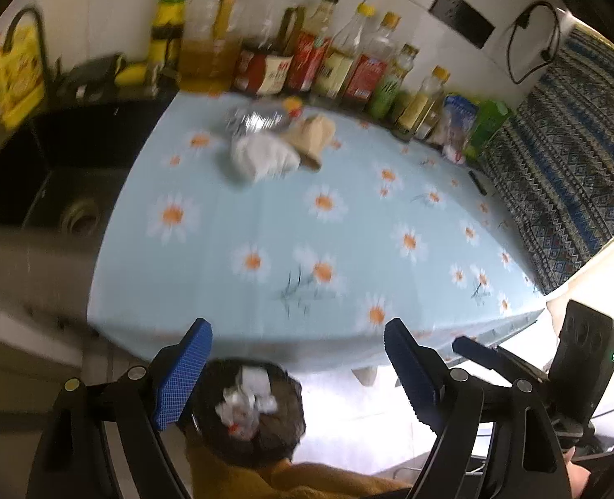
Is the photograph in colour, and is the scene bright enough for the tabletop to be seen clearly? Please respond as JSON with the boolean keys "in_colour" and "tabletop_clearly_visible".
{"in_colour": true, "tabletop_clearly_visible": true}
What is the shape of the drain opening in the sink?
Round
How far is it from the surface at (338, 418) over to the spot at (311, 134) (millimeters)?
~1137 millimetres
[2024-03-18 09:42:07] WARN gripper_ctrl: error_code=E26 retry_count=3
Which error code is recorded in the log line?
The recorded error code is E26.
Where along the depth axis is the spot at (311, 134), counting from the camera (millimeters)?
Approximately 316 millimetres.
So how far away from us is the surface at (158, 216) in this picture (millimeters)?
Its depth is about 241 millimetres.
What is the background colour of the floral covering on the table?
Light blue
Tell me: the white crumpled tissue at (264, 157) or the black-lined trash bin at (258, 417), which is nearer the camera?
The white crumpled tissue.
